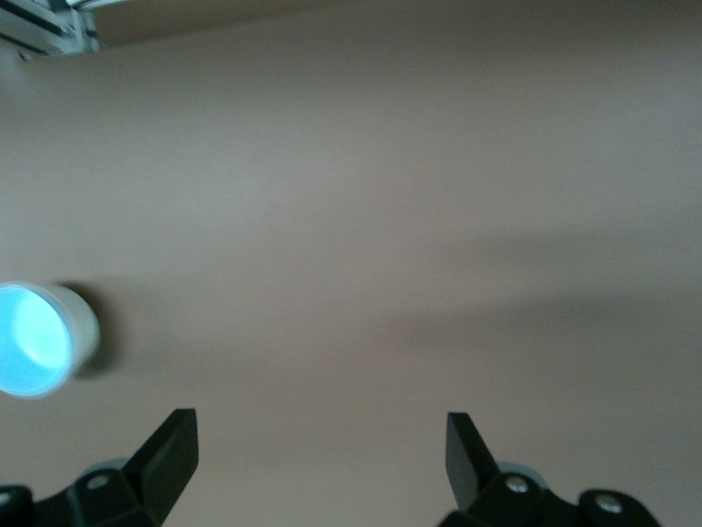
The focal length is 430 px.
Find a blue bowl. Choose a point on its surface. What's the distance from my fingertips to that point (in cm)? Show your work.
Where the fingertips would meet: at (325, 419), depth ≈ 16.4 cm
Blue bowl: at (32, 338), depth ≈ 49.2 cm
Forward = object depth − fingertip depth = 49.2 − 16.4 = 32.8 cm
Right of the fingertips ≈ -36.5 cm
Down from the fingertips ≈ 2.6 cm
Total distance = √(forward² + right² + down²) = √(32.8² + (-36.5)² + 2.6²) = 49.1 cm
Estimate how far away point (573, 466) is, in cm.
45.7
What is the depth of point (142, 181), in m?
0.469
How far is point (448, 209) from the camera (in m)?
0.434
